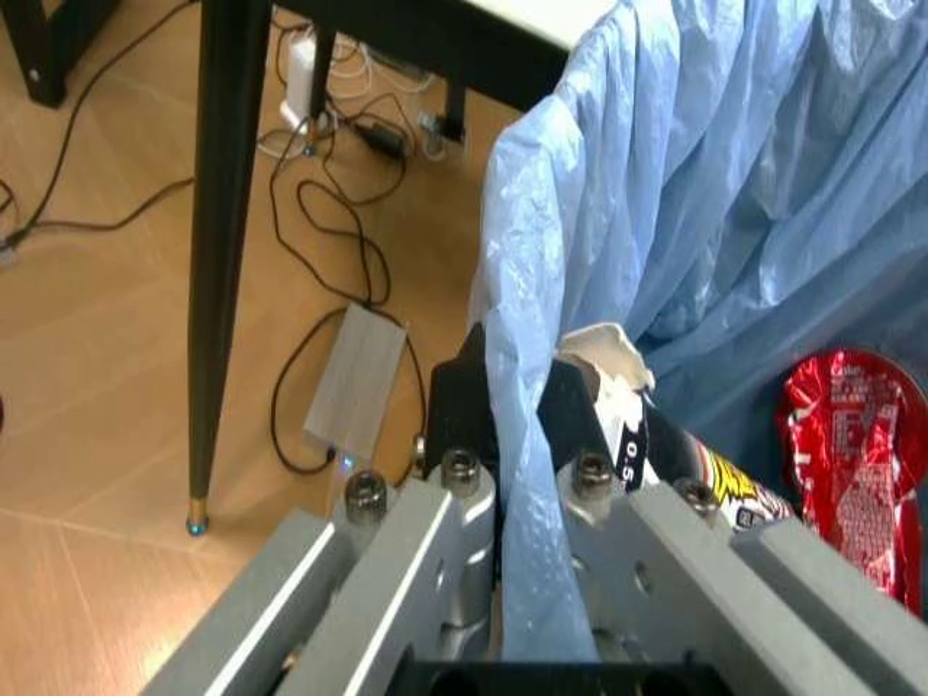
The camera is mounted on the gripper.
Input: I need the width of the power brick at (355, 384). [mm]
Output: 129 mm
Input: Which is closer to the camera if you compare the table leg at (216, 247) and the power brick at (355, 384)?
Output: the table leg
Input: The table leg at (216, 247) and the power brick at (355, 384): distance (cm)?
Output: 51.3 cm
